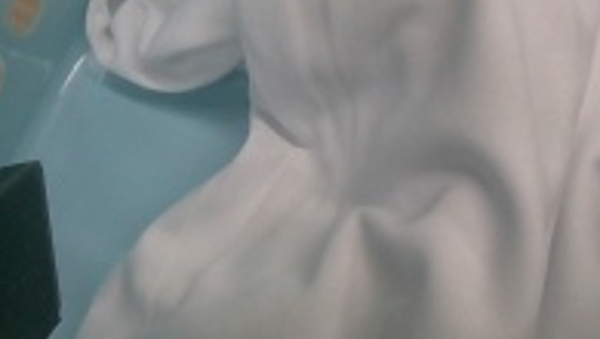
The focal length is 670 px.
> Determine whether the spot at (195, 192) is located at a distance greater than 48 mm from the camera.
Yep.
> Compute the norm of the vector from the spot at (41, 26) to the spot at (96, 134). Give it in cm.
2.3 cm.
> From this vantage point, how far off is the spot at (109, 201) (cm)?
13.1 cm.
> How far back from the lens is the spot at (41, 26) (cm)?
12.3 cm.
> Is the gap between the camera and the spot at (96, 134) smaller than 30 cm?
Yep.
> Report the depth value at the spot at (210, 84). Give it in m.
0.134 m.
